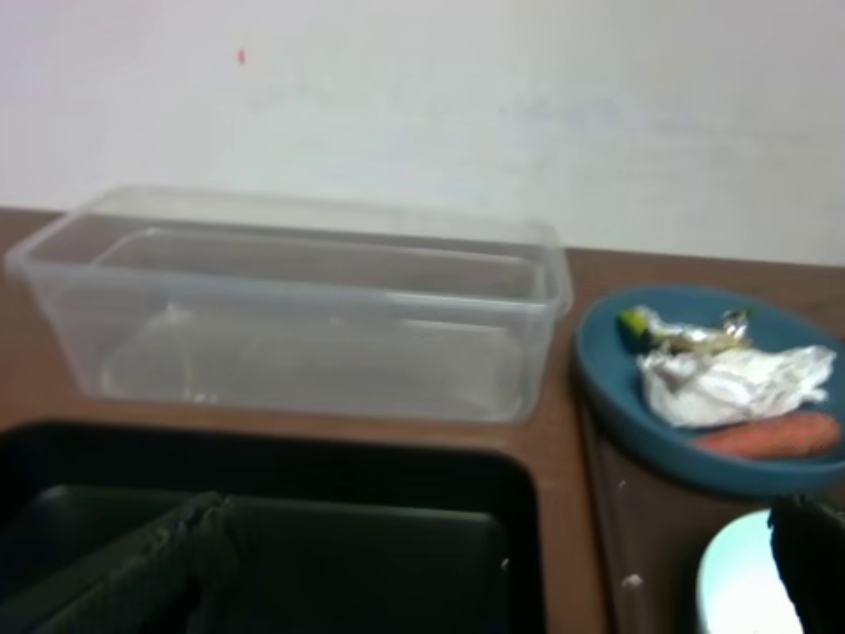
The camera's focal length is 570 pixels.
* **sideways alignment to the brown tray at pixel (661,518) (cm; use signs: + is left):** -9
* **the blue plate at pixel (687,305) horizontal side vs hand:** right
* **the brown tray along-axis offset from the jaw tips (cm):** 17
* **the blue plate forward distance from tips along the gripper's pointing direction (cm):** 36
